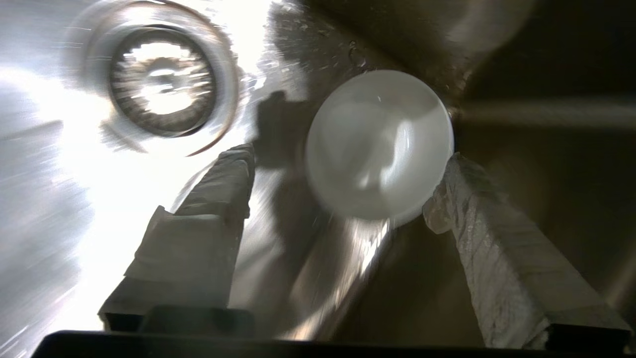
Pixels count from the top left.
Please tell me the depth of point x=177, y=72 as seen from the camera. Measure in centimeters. 25.8 centimeters
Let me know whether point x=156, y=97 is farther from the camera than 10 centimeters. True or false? true
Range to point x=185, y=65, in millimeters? 259 millimeters
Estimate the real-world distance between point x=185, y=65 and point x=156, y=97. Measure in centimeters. 3.5 centimeters
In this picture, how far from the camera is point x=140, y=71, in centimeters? 25.1 centimeters
